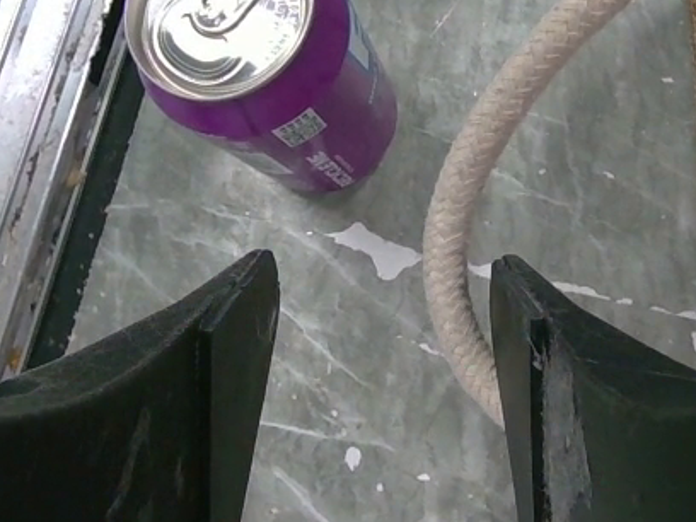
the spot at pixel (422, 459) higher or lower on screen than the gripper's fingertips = Lower.
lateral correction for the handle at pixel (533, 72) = Right.
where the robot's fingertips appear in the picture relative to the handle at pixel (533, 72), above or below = Below.
